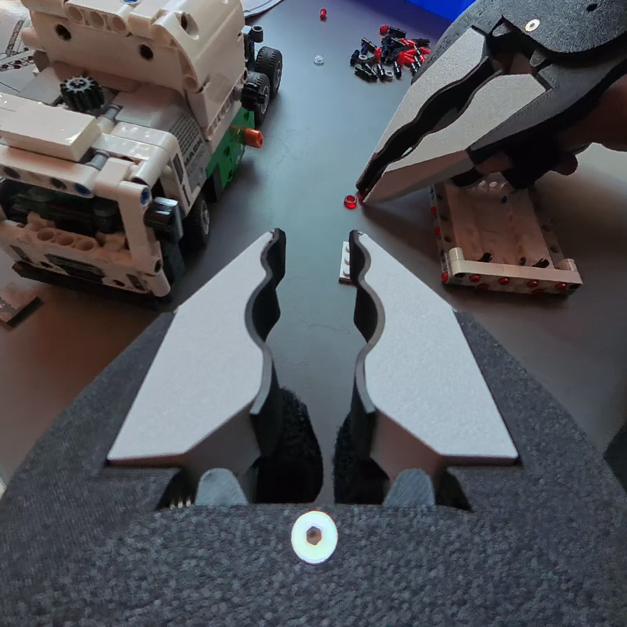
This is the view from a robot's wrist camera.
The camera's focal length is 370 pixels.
### please estimate depth for the point at column 371, row 177
(Unit: centimetres) Round it. Return JSON.
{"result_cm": 22}

### depth of the point at column 135, row 393
(Unit: centimetres) Round it. Return JSON.
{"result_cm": 8}

### How far from the camera would you say the point at column 170, row 394 is, in centimetres? Round it. Return JSON.
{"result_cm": 8}

### I want to know how far the point at column 55, row 439 is from the camera. (Unit: centimetres) Round it. Return JSON.
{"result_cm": 7}

### Where along the depth axis is the point at column 332, row 421, counting from the camera, in centimetres? Round it. Return JSON.
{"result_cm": 17}

### Could you work out the distance between the point at column 371, row 177 and the point at column 301, row 172, in centimetres? Round it. Return JSON.
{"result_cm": 5}

